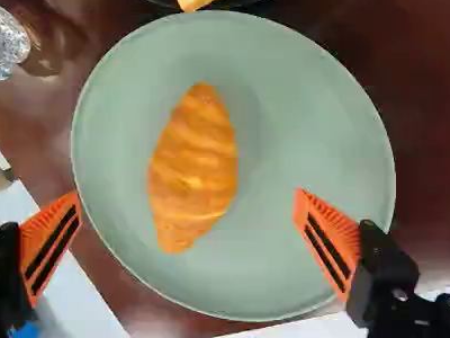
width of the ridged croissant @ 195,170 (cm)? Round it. ~7 centimetres
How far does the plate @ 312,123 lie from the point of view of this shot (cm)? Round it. ~19 centimetres
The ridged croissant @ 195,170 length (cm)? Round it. ~13 centimetres
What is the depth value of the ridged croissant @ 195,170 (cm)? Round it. ~19 centimetres
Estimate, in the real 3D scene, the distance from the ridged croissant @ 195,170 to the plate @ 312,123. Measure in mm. ~87 millimetres
